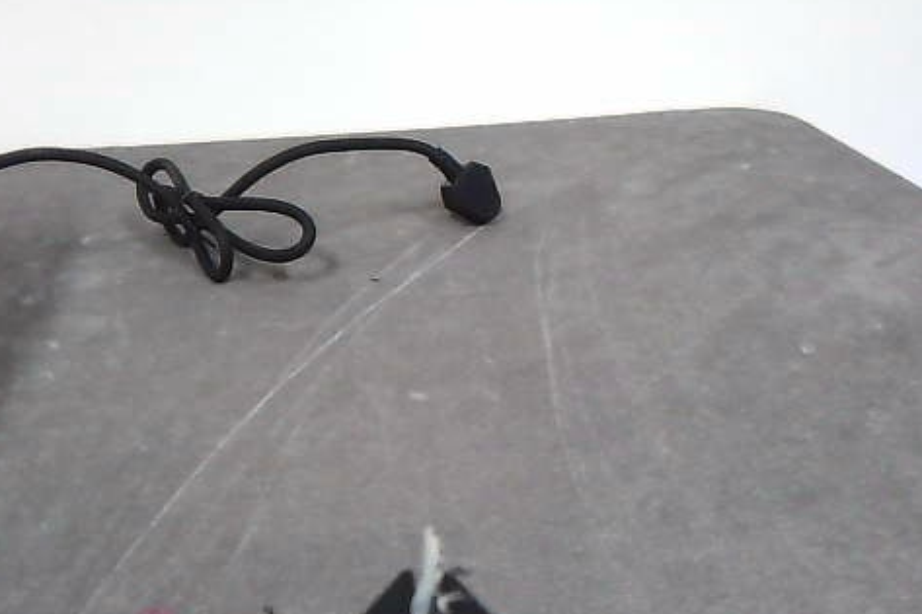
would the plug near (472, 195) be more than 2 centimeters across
Yep

